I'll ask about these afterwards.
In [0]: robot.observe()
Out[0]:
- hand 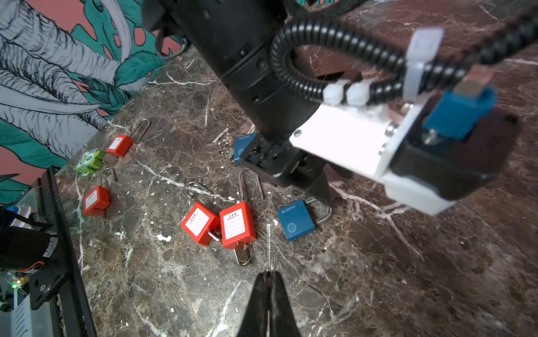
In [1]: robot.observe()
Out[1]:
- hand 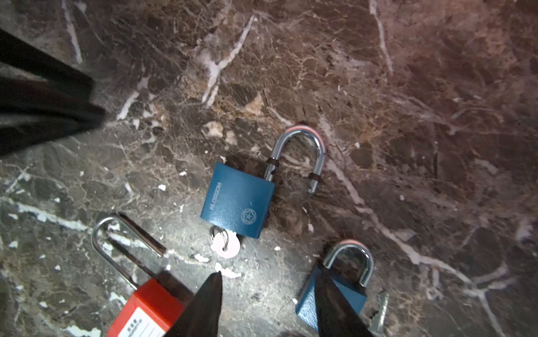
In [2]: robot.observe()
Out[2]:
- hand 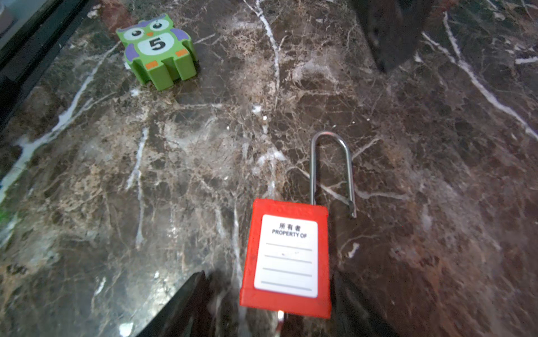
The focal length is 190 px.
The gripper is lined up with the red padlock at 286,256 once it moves 1.1 centimeters right and 1.4 centimeters up.
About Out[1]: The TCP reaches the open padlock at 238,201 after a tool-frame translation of 1.7 centimeters left, 1.4 centimeters up and 4.5 centimeters forward.
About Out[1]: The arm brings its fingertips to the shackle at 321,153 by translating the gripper 4.1 centimeters right, 3.8 centimeters up and 6.4 centimeters forward.
